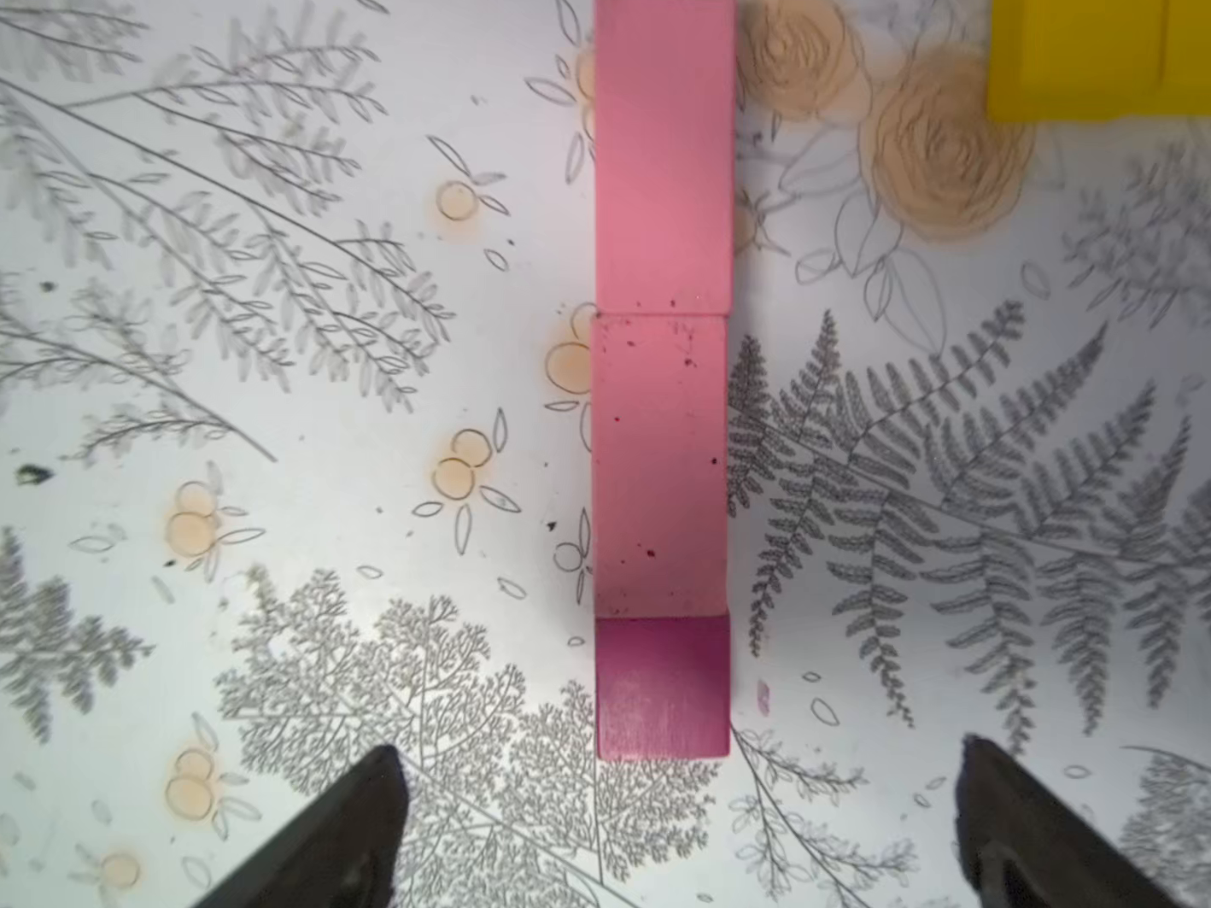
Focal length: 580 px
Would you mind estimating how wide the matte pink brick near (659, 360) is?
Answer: 2.8 centimetres.
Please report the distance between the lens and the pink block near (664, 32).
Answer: 11.6 centimetres.
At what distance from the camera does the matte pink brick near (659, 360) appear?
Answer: 12.0 centimetres.
